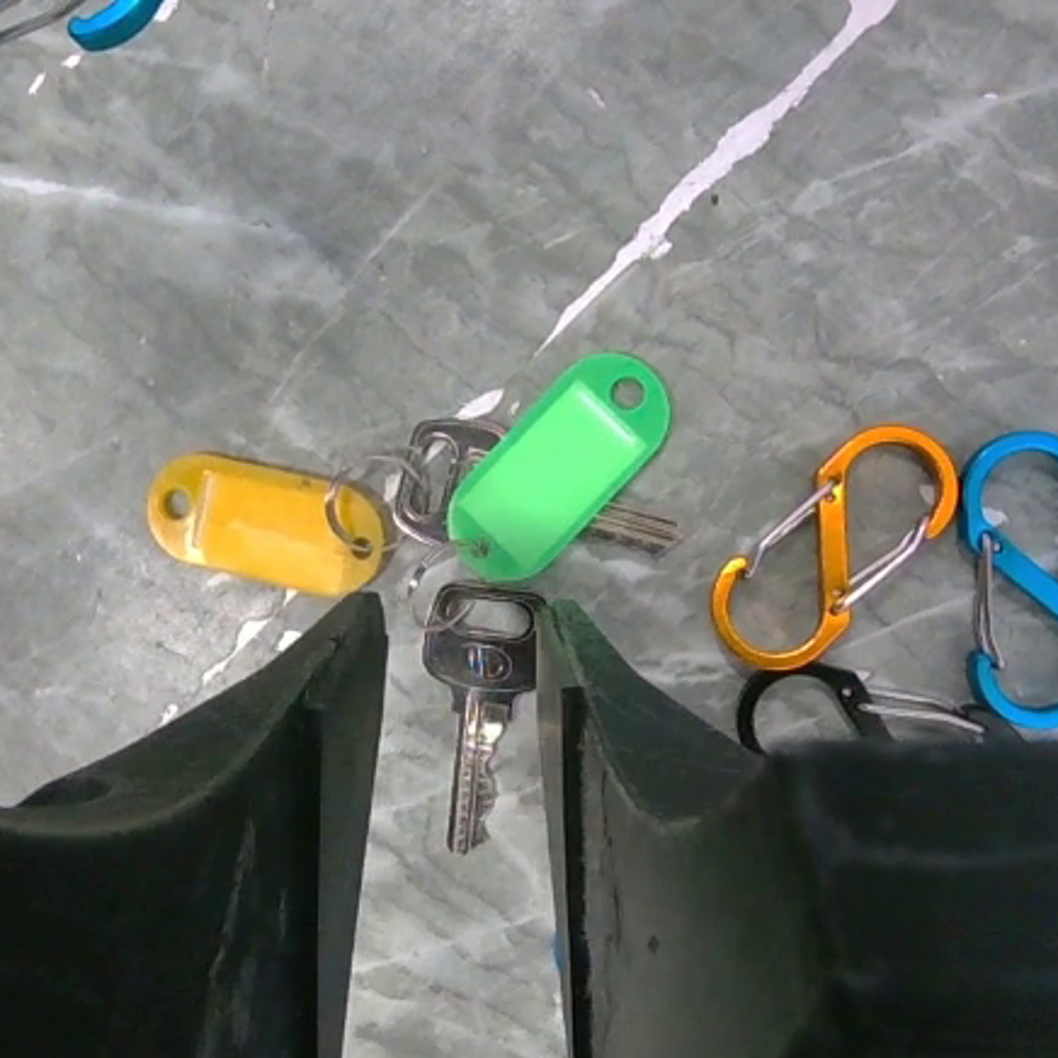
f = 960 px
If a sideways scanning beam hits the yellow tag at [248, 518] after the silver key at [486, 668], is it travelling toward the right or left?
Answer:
Left.
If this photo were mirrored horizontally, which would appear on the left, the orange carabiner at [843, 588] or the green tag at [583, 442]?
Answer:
The orange carabiner.
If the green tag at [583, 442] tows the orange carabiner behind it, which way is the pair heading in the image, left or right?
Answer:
Left.
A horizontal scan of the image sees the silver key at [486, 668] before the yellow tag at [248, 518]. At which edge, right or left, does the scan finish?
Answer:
Left.
